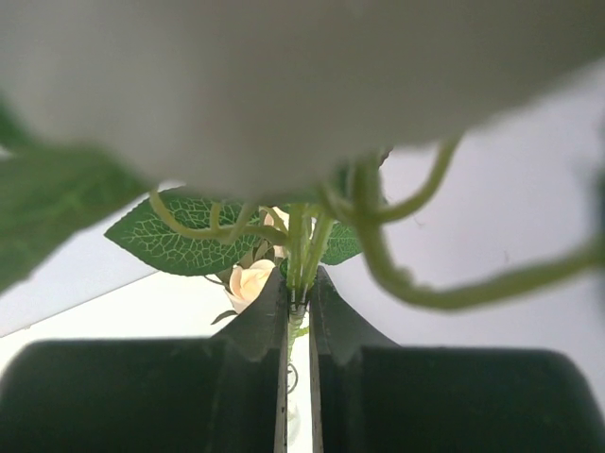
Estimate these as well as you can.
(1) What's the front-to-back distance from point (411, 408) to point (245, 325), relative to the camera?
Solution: 2 inches
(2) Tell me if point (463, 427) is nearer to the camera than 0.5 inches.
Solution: no
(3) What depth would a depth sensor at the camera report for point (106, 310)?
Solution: 24 inches
